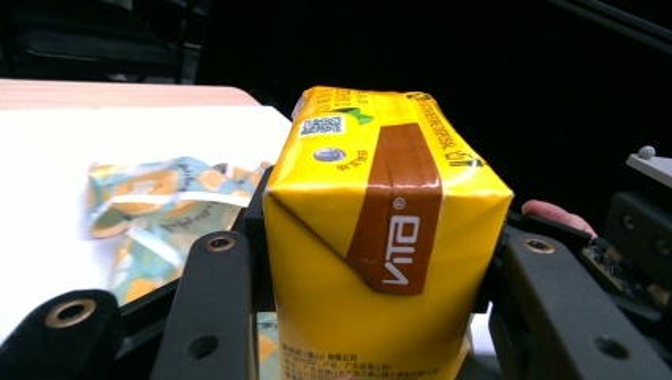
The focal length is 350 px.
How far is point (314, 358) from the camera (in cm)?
8.4
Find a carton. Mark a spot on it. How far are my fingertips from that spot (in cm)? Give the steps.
Where the fingertips would meet: at (366, 196), depth ≈ 11.2 cm
Carton: at (381, 238), depth ≈ 6.7 cm
Forward = object depth - fingertip depth = 6.7 - 11.2 = -4.5 cm
Right of the fingertips ≈ -0.1 cm
Down from the fingertips ≈ 0.7 cm
Distance = √(forward² + right² + down²) = √((-4.5)² + (-0.1)² + 0.7²) = 4.6 cm
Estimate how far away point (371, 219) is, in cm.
6.6
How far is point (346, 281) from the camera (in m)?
0.07
